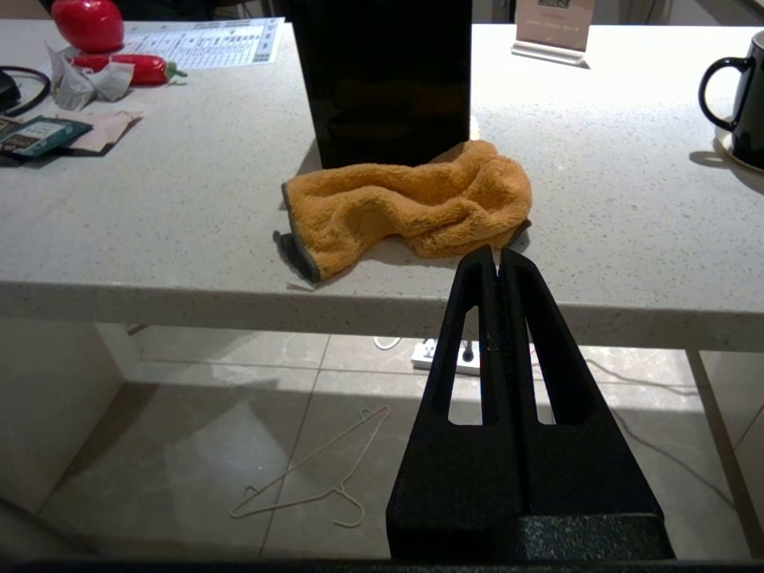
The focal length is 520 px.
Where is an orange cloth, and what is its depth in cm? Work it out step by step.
Location: (407, 208)
Edges: (291, 230), (530, 186)
Size in the image = √((530 − 291)² + (230 − 186)²) = 243 px
True size ≈ 17.0 cm
Distance from the camera = focal length × true size ÷ size in the image = 520 × 17.0 ÷ 243 = 36.4 cm
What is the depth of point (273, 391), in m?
1.481
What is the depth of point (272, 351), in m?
1.592
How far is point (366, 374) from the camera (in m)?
1.513
